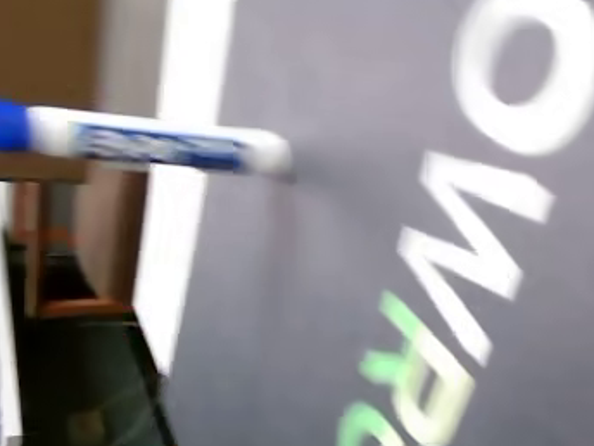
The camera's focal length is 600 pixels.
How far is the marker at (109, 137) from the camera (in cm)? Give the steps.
Real size ~ 1.7 cm
Opposite edges: (106, 162), (112, 114)
Size in pixels = sqrt((112 - 106)**2 + (162 - 114)**2) = 48 px
Depth = focal length * real size / size in pixels = 600 * 1.7 / 48 = 21.2 cm
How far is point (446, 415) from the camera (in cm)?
16.7
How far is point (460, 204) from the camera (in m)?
0.16
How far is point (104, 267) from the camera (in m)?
1.70
